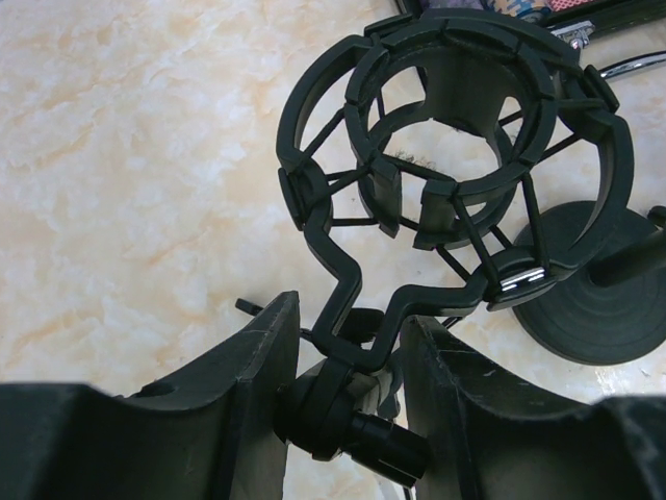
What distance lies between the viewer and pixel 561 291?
0.933 feet

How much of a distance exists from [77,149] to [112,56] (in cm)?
9.1

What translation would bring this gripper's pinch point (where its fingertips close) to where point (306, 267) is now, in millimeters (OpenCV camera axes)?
(-24, -7, 178)

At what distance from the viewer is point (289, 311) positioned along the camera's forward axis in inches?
4.97

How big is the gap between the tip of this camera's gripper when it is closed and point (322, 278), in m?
0.174

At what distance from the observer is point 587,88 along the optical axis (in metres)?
0.125

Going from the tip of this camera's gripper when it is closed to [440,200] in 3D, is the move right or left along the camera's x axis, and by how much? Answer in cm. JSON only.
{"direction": "right", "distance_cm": 2.1}

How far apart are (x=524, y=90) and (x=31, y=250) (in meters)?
0.381

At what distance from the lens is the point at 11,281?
1.167 ft

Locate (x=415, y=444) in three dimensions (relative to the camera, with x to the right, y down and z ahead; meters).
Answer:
(0.017, 0.041, 0.094)

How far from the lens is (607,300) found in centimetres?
27.9

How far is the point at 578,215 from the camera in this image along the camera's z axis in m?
0.299

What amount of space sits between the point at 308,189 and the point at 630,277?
220 millimetres

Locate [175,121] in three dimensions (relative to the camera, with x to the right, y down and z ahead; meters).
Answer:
(-0.130, -0.106, 0.374)

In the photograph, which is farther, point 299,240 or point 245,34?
point 245,34

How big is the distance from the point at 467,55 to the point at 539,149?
0.034 meters

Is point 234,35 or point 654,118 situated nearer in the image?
point 654,118

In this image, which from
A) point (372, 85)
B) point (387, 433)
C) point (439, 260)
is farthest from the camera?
point (439, 260)

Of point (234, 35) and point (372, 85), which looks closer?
point (372, 85)

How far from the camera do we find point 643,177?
1.018 ft

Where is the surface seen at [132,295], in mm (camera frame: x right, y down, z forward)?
(-149, 34, 339)

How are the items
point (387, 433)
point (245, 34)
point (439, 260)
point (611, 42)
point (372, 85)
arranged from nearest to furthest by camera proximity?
point (387, 433) < point (372, 85) < point (439, 260) < point (611, 42) < point (245, 34)

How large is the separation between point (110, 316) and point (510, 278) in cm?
31.2

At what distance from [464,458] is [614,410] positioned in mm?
35

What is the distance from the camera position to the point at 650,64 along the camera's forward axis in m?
0.323

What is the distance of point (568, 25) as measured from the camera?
1.006ft

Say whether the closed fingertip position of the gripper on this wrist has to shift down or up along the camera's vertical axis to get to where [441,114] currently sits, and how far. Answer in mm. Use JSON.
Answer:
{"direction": "up", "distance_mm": 62}
